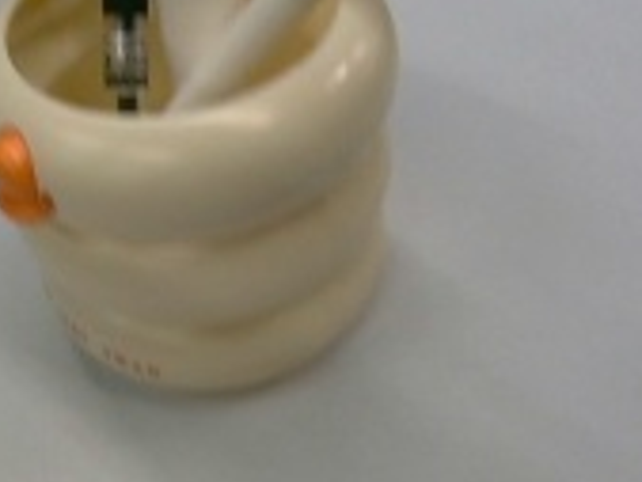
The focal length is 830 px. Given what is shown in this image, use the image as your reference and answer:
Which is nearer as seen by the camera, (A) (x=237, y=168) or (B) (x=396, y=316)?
(A) (x=237, y=168)

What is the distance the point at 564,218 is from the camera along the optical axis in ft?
0.910

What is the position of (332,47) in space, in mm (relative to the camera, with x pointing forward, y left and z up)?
(178, -2, 41)

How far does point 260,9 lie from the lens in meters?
0.182

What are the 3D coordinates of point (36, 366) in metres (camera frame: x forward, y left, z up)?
(0.242, 0.087, -0.038)

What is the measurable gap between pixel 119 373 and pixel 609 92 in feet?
0.658

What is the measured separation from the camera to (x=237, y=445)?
22.6 cm

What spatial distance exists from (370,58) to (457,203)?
0.355 ft

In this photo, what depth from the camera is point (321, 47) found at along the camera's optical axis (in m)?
0.178

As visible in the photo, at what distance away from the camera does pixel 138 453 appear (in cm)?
22.4

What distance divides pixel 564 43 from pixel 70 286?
0.712 ft

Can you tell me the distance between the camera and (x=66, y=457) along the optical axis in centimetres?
22.3

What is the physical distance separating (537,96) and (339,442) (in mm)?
155

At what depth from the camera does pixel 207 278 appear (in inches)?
7.38

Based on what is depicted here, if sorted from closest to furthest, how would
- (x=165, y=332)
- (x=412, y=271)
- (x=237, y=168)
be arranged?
(x=237, y=168) → (x=165, y=332) → (x=412, y=271)

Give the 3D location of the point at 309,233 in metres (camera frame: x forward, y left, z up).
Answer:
(0.192, 0.003, 0.002)

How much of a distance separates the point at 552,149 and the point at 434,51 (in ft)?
0.214

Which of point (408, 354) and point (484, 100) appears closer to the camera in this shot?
point (408, 354)

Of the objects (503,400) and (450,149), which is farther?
(450,149)

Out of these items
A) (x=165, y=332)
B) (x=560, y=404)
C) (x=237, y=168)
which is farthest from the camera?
(x=560, y=404)

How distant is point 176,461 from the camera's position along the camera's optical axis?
223 millimetres

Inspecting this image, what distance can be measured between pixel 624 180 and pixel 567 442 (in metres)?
0.100

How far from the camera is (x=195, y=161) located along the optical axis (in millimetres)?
163
